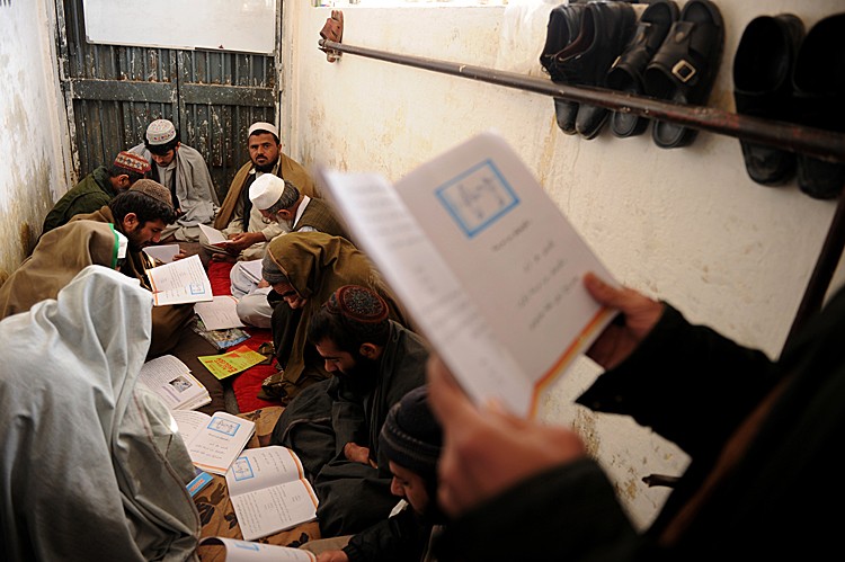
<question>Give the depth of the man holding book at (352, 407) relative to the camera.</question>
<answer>Approximately 2.62 meters.</answer>
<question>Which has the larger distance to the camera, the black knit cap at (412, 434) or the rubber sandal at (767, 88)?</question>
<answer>The black knit cap.</answer>
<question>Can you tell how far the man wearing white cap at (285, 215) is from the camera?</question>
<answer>Approximately 4.06 meters.</answer>
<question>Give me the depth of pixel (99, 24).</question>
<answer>Approximately 5.01 meters.</answer>
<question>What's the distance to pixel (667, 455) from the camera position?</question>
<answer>Approximately 1.69 meters.</answer>
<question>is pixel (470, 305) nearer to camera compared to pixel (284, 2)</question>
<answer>Yes.</answer>
